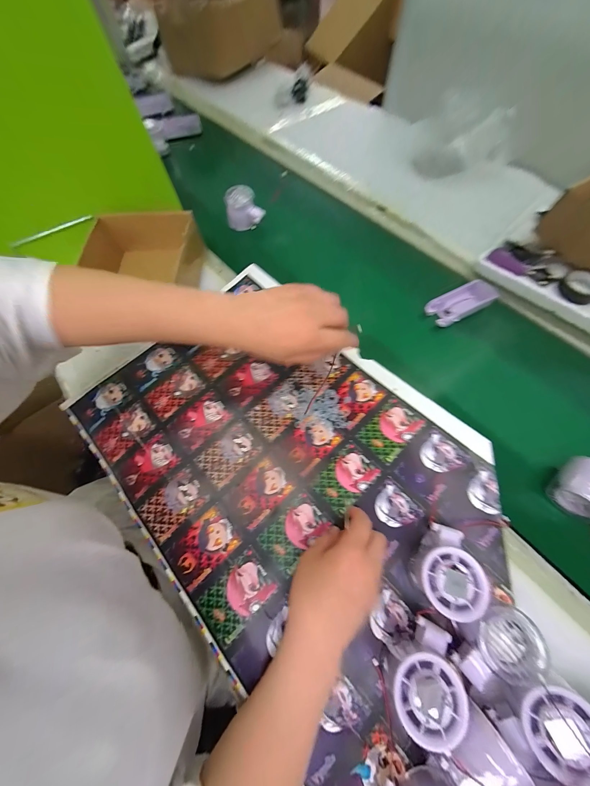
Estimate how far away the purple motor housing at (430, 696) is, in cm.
24.7
